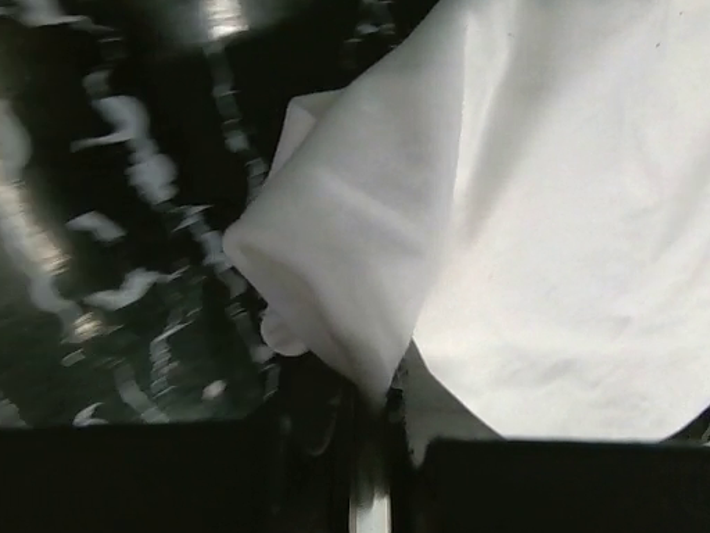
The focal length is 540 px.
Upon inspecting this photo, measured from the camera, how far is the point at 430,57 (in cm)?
11.7

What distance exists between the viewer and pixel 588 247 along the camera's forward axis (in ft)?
0.56

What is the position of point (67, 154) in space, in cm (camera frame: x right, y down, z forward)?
(-6.9, -2.7, 13.2)

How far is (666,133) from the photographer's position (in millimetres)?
165

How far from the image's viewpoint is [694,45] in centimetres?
15.4

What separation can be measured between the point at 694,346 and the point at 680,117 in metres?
0.12

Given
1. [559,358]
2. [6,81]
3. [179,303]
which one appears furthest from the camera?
[559,358]

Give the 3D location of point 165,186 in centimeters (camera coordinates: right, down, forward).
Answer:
(-5.0, -2.1, 14.5)

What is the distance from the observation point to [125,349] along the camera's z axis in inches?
6.44

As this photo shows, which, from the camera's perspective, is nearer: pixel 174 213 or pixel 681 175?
pixel 174 213

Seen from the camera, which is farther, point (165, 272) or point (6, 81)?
point (165, 272)

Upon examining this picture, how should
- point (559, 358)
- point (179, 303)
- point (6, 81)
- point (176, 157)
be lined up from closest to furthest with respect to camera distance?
point (6, 81), point (176, 157), point (179, 303), point (559, 358)

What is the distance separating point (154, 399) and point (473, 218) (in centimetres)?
11.6

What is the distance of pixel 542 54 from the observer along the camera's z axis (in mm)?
133

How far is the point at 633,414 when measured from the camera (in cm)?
23.8

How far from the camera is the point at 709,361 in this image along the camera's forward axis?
0.797 ft

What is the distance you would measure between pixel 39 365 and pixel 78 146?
0.213 ft

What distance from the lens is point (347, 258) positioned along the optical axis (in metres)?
0.11

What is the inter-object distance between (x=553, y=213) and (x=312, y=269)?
0.273 feet

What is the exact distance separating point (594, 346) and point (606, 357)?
0.043 feet

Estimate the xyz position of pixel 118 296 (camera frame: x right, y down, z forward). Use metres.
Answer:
(-0.066, 0.008, 0.155)

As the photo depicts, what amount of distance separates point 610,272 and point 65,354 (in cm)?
17.3

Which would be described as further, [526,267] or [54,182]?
[526,267]
